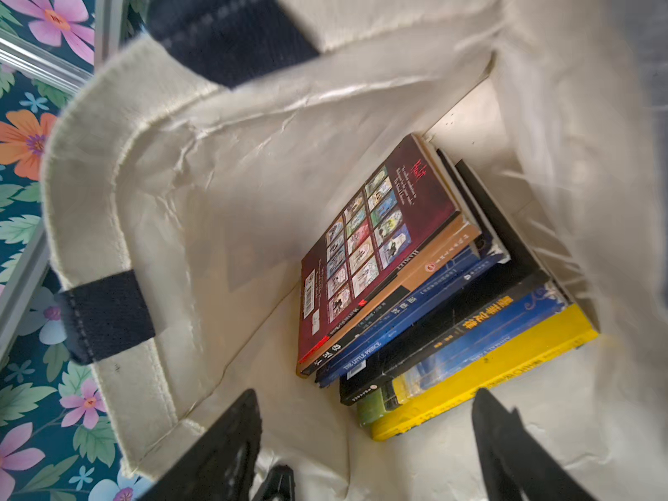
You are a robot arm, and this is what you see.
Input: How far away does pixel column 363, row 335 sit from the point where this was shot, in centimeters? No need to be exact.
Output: Looks like 24 centimeters.
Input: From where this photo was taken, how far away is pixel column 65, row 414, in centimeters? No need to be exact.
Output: It's roughly 49 centimeters from the lens.
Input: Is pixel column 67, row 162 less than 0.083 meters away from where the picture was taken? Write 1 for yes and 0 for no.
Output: 0
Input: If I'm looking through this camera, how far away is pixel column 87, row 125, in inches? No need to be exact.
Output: Roughly 5 inches from the viewpoint.
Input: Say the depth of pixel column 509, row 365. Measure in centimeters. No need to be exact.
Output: I'd say 20 centimeters.
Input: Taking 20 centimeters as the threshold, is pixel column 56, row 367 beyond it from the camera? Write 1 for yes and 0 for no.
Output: 1
